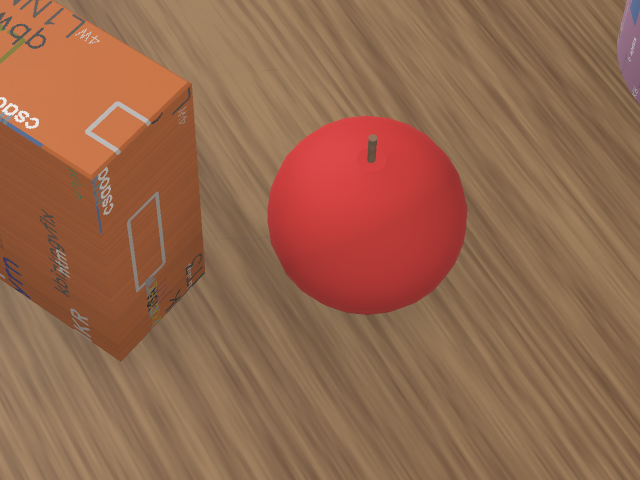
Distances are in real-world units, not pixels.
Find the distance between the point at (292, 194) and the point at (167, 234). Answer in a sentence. The Euclidean distance from the point at (292, 194) to the point at (167, 234) measures 0.038 metres.
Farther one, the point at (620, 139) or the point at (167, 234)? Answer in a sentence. Between the point at (620, 139) and the point at (167, 234), the object deeper in the scene is the point at (620, 139).
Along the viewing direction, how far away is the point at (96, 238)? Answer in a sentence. The distance between the camera and the point at (96, 238) comes out to 0.442 metres.
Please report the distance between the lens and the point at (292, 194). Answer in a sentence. The point at (292, 194) has a depth from the camera of 0.474 metres.
